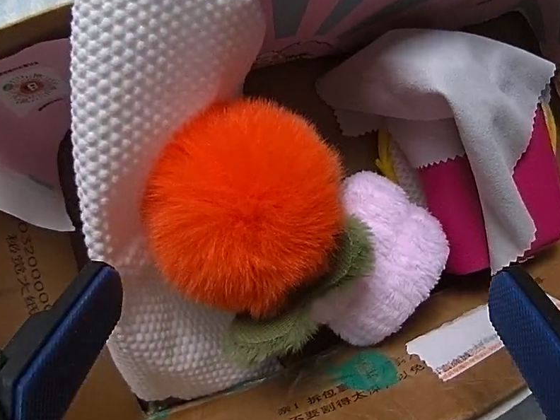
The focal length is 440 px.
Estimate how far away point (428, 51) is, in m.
0.17
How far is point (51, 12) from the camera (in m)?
0.12
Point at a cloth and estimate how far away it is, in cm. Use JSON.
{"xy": [430, 85], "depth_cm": 16.1}
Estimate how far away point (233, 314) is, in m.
0.16
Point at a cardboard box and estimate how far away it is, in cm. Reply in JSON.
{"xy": [340, 413], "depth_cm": 14.3}
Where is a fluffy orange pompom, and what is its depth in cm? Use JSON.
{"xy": [242, 209], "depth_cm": 13.0}
